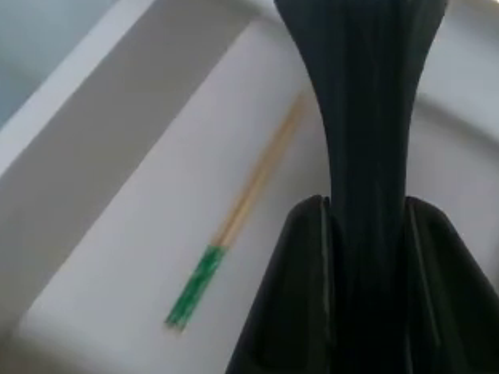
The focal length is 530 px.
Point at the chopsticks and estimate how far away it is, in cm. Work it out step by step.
Position in the image: (224, 235)
Edge pixels: (172, 328), (304, 97)
Apparent size = sqrt((304 - 172)^2 + (328 - 97)^2) = 266 px
Real size: about 23.4 cm
Depth = focal length * real size / apparent size = 530 * 23.4 / 266 = 46.6 cm
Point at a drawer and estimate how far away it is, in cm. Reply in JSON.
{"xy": [8, 213], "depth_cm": 30.8}
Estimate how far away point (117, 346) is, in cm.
40.8
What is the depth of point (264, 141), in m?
0.47
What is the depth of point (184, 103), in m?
0.46
